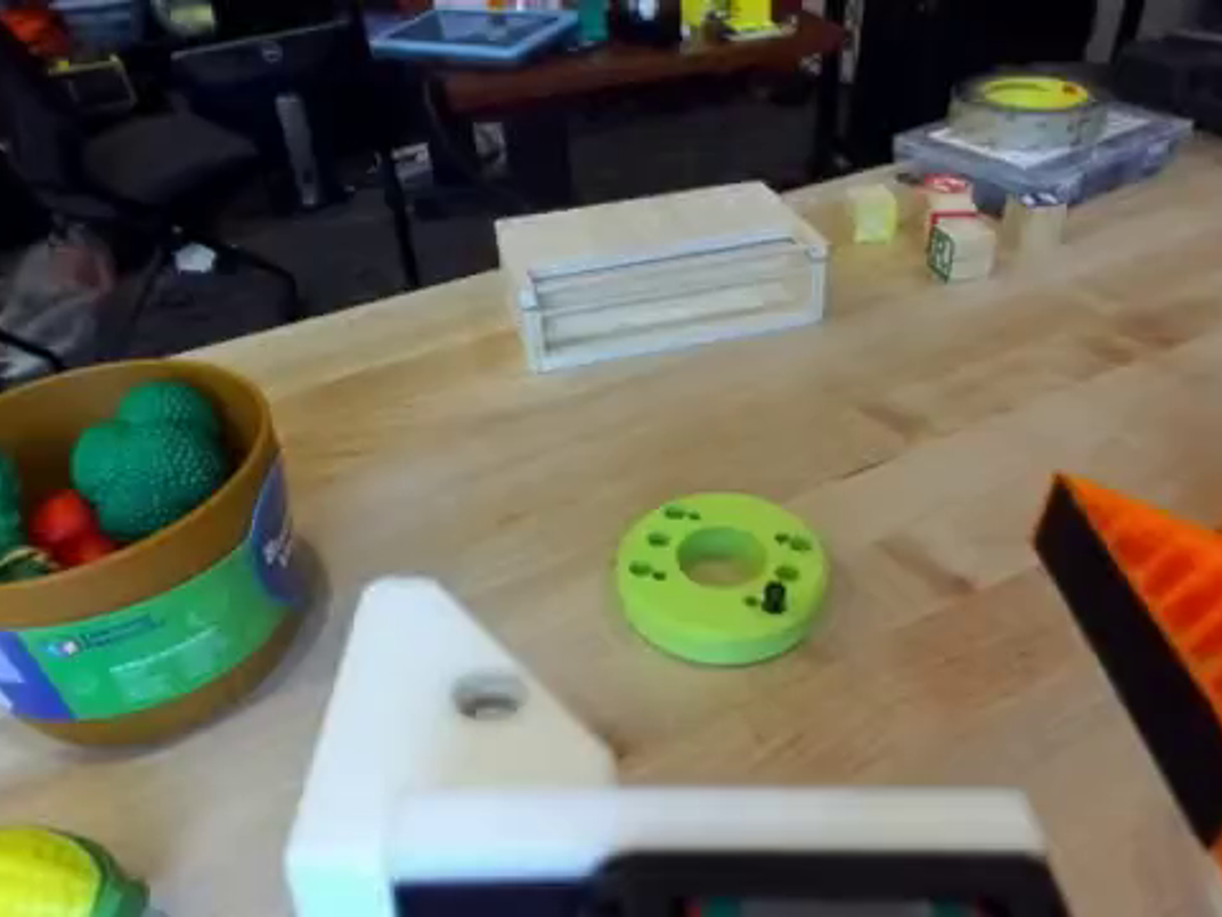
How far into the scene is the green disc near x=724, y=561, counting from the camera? 41.0 centimeters
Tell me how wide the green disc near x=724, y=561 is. 8.5 centimeters
